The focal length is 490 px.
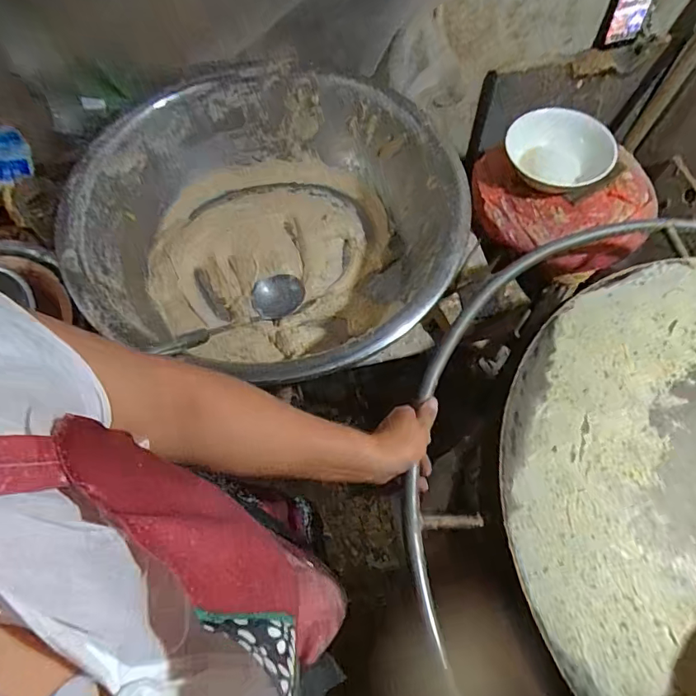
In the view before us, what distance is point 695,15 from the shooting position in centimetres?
100.4

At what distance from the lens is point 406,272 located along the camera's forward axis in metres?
0.893

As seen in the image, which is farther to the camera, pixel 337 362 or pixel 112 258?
pixel 112 258

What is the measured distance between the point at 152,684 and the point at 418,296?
0.529 meters

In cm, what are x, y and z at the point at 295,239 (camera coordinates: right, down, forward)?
(-9.8, -20.3, 92.6)

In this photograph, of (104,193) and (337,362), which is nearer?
(337,362)

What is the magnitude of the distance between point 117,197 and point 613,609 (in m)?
0.887

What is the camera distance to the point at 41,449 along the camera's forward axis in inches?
8.13

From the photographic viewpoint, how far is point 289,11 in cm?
78.0

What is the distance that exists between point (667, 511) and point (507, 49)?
2.981 feet

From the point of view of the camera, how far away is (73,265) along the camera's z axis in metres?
0.694

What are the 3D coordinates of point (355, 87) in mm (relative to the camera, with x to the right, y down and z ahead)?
(14, -466, 882)

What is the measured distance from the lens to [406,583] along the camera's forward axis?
1.265m

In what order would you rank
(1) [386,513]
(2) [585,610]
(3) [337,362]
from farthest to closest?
(1) [386,513] > (3) [337,362] > (2) [585,610]

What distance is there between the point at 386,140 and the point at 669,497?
699mm

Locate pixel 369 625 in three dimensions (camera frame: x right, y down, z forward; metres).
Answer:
(0.055, 0.693, 1.233)

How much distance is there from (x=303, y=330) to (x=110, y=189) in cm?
39.4

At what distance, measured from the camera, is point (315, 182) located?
3.378 feet

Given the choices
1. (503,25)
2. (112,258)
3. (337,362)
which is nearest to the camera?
(337,362)

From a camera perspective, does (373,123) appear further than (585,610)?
Yes

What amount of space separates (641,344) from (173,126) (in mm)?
803

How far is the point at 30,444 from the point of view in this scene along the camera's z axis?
0.663ft

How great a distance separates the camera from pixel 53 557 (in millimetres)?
186
